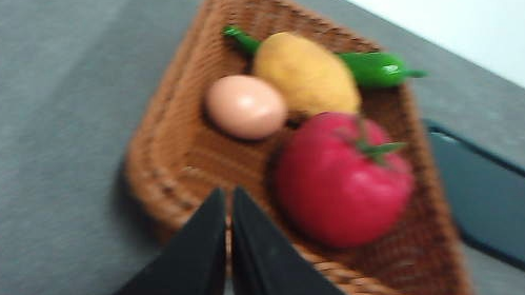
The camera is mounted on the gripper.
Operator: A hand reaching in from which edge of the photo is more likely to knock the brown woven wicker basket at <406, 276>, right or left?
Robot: right
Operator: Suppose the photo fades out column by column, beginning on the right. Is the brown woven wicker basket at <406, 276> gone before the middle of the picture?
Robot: yes
